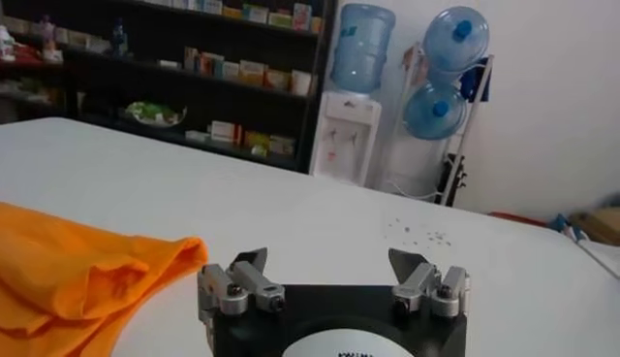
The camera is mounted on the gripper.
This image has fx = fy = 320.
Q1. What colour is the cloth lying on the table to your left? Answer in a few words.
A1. Bright orange.

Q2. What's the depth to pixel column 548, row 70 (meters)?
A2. 1.67

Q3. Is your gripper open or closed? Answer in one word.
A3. Open

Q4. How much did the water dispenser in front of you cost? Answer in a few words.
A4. I can't tell its price.

